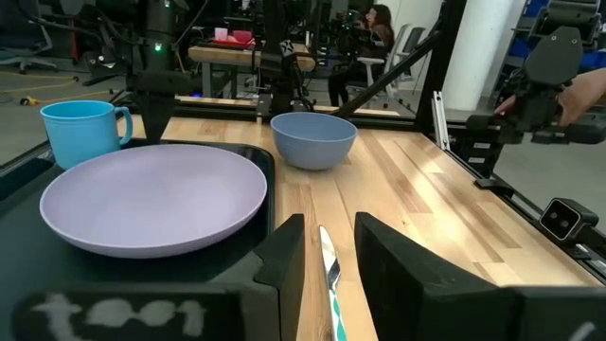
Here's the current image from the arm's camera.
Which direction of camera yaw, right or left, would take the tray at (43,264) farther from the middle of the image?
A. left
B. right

B.

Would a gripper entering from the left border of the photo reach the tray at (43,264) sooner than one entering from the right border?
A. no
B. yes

B.

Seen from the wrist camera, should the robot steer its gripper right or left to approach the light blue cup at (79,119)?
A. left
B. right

A.

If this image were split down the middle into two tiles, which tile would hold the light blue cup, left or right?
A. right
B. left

B.

